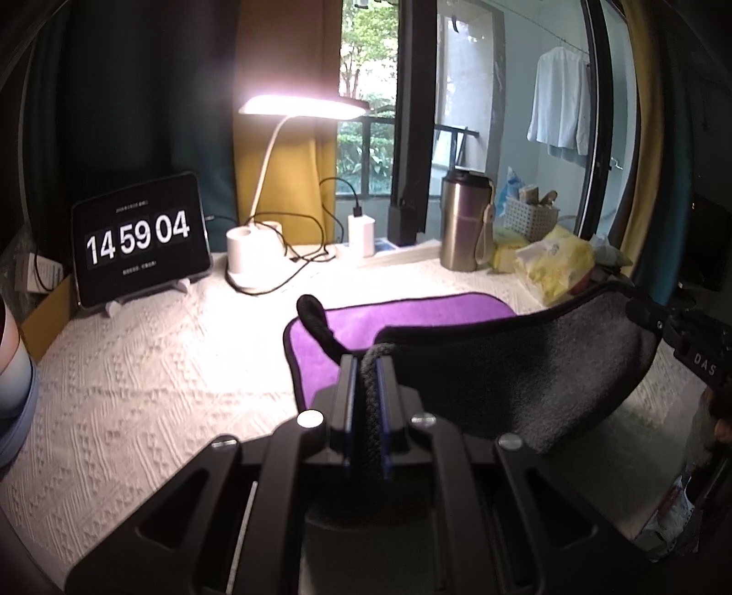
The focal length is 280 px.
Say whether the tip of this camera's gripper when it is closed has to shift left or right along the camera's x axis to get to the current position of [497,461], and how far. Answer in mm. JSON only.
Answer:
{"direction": "right", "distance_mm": 37}

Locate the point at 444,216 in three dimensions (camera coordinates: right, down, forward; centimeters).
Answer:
(13.2, -12.9, 43.4)

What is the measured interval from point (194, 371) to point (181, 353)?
0.129ft

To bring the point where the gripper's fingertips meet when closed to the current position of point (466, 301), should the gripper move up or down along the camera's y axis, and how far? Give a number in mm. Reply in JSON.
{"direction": "up", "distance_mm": 27}

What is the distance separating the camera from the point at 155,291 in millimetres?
356

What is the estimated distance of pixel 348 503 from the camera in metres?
0.081

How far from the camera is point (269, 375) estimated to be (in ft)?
0.813

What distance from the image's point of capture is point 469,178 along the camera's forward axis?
0.378m

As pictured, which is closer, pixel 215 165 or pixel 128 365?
pixel 128 365

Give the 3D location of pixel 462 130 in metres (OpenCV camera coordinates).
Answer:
(0.843, -1.406, 1.988)

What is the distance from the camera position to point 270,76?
303 mm

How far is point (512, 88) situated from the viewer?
63.06 inches

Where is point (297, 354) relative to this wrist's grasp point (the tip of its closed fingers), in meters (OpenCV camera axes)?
(-0.066, 0.024, 0.139)

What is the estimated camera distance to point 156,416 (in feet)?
0.598

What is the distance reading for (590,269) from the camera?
0.335m

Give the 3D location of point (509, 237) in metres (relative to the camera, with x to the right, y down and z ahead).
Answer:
(0.275, -0.109, 0.471)

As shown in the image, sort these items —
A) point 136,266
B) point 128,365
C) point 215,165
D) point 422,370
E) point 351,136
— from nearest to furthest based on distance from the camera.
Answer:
1. point 422,370
2. point 128,365
3. point 136,266
4. point 215,165
5. point 351,136

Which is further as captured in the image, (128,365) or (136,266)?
(136,266)

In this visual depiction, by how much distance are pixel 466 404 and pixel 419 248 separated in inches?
15.12

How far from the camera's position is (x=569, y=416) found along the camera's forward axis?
11.5 cm

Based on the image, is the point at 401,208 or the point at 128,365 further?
the point at 401,208

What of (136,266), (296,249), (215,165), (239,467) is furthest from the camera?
(296,249)

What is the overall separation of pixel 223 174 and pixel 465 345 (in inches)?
17.67

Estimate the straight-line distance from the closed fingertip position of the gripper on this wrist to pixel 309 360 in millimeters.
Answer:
144

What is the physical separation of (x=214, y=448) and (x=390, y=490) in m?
0.064

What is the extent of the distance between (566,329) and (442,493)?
0.581 feet

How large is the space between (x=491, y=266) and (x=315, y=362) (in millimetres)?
369
